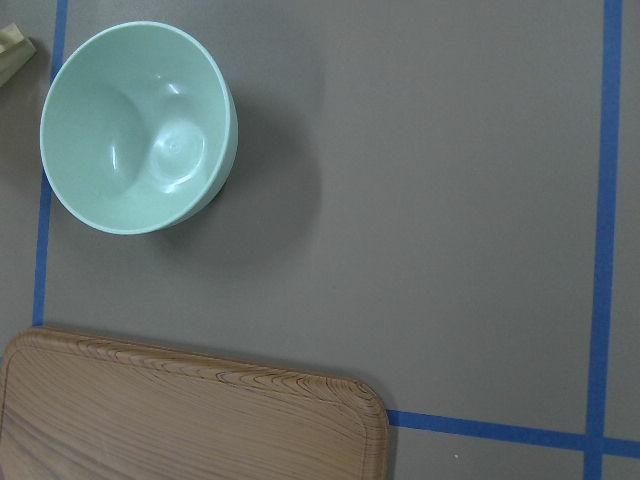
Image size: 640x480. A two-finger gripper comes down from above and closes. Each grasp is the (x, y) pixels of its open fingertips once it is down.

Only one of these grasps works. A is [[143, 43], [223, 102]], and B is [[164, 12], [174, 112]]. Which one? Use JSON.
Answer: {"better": "B", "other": "too_narrow"}

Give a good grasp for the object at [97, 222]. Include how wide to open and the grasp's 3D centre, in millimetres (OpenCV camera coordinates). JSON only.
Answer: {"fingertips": [[169, 135], [229, 25]], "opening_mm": 84, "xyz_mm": [-82, -109, 313]}

